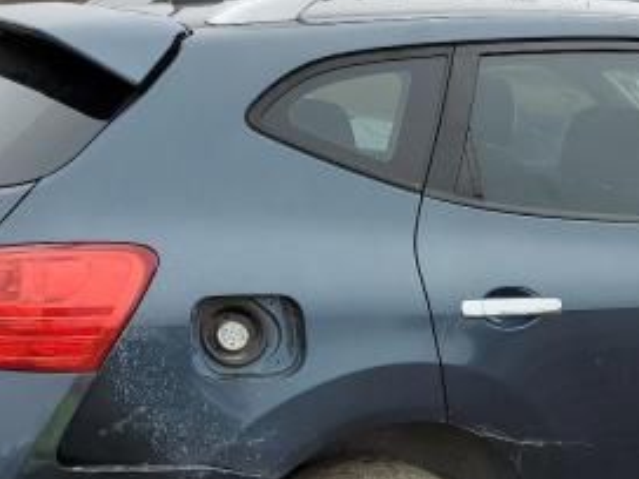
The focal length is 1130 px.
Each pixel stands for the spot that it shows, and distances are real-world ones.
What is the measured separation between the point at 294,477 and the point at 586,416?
762mm

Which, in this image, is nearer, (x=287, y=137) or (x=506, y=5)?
(x=287, y=137)

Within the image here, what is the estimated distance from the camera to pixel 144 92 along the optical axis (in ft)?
8.37

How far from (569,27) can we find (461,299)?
0.89m

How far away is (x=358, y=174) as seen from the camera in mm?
2601

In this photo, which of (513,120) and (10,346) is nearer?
(10,346)

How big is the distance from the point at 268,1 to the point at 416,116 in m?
0.50

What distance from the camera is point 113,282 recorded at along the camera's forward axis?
91.2 inches

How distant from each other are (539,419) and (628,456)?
13.6 inches

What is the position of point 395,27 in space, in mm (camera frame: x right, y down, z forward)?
(188, -506, 2793)

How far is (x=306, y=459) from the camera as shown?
97.1 inches

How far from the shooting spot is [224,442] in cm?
236

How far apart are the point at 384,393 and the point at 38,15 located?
124 centimetres

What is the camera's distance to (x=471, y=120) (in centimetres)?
278

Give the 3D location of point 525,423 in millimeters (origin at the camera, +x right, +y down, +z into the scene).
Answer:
(495, 444, 2688)

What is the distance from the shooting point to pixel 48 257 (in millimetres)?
2330

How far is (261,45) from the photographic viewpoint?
8.74ft

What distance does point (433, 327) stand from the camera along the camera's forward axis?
2.54 meters

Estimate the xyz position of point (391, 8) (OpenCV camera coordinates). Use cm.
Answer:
(19, -58, 296)

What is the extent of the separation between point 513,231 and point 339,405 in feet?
2.04
